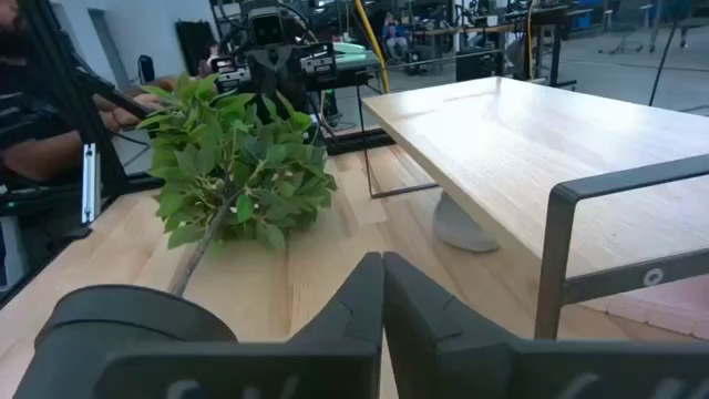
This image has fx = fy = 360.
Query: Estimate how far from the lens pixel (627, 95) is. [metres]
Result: 3.720 m.
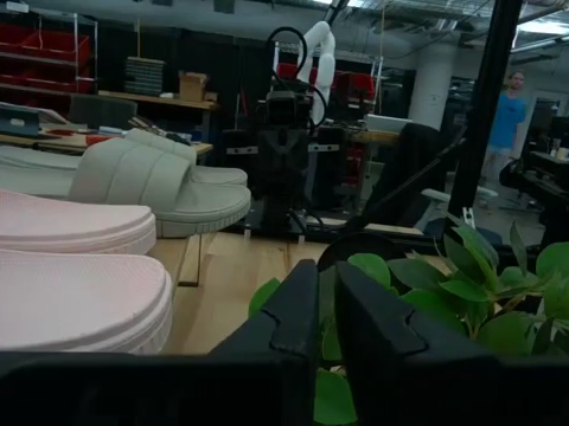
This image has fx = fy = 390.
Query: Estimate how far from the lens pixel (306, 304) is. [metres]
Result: 0.077 m.
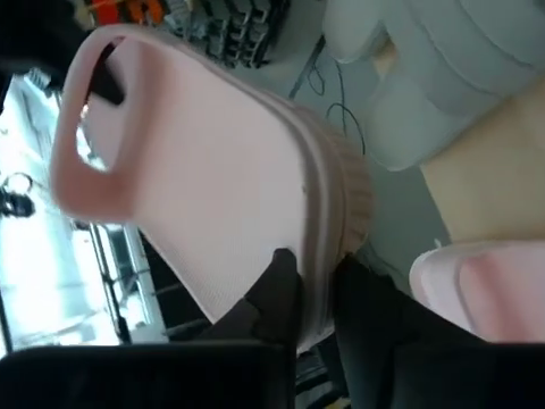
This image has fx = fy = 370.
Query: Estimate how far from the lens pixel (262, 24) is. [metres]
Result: 3.400 m.
